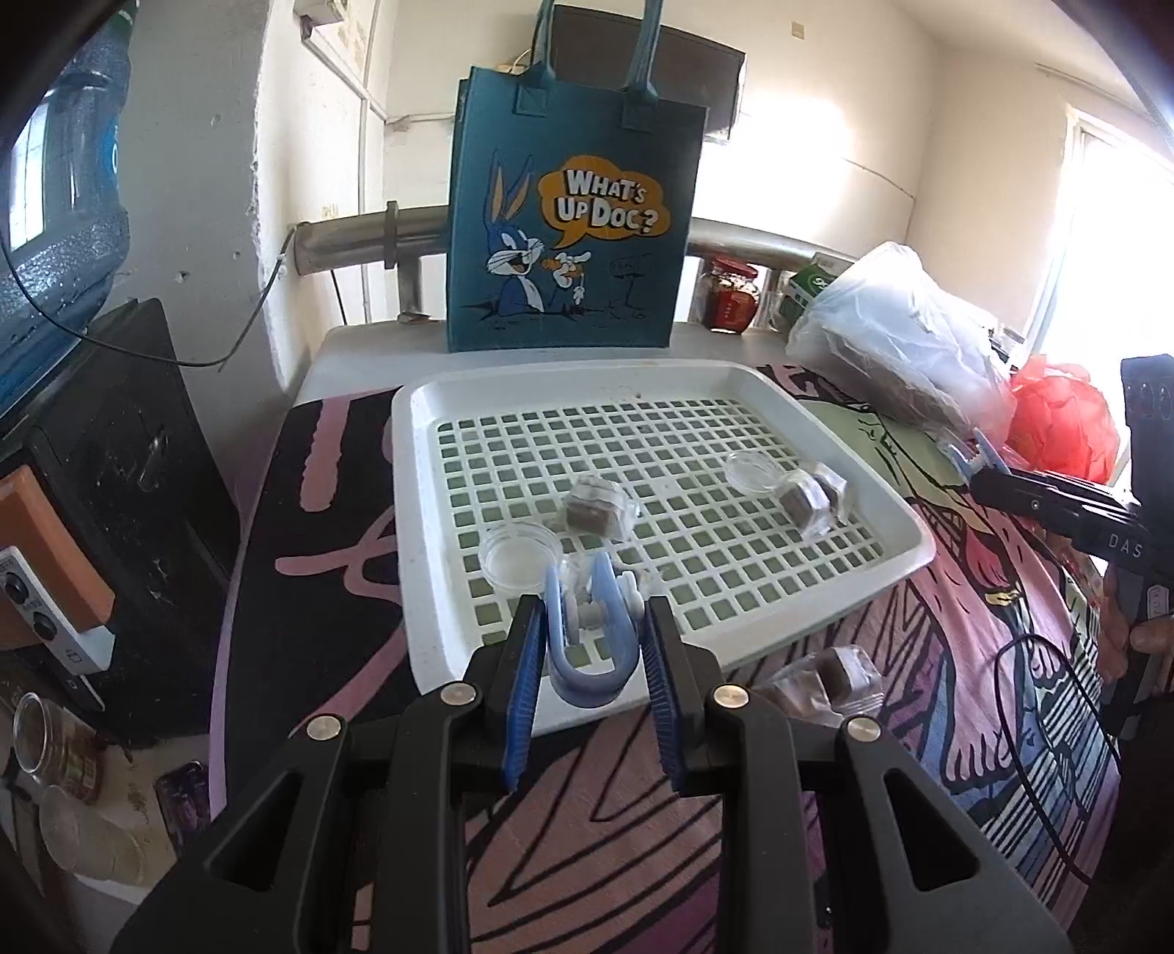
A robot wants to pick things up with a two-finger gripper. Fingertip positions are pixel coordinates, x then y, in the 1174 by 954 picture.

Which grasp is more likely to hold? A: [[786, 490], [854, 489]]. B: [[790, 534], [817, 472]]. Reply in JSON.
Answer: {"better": "B", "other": "finger_hits_object"}

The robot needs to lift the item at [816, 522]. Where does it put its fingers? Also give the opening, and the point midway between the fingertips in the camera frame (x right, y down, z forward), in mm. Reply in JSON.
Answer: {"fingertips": [[779, 471], [848, 525]], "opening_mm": 65, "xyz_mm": [155, 4, 286]}

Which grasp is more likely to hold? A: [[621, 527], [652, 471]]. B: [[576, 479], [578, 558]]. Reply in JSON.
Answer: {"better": "B", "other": "finger_hits_object"}

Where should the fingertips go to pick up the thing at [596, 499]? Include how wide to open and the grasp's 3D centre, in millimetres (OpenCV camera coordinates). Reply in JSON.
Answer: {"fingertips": [[539, 514], [654, 516]], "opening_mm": 64, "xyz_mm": [5, 13, 249]}

